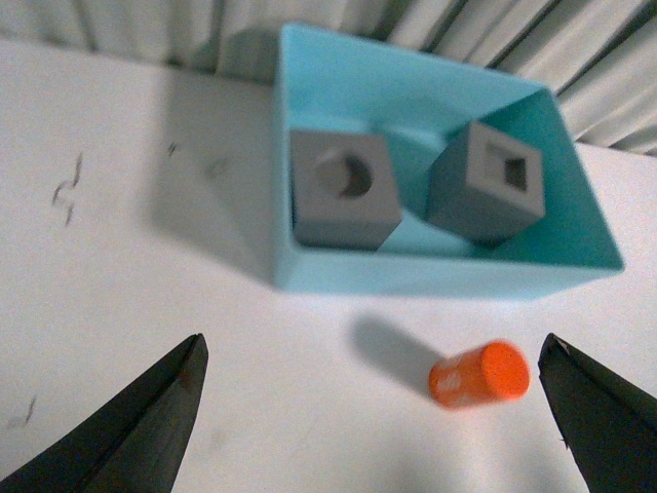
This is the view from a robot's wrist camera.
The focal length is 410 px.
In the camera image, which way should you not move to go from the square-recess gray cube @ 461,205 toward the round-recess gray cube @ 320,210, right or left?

right

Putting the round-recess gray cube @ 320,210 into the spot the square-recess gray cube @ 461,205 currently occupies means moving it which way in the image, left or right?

right

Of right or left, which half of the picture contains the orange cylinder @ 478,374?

right

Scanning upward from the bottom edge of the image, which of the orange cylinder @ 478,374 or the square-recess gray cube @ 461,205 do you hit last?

the square-recess gray cube

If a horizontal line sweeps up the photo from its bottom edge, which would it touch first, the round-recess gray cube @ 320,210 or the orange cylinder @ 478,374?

the orange cylinder

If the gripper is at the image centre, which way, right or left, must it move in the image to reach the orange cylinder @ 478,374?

right

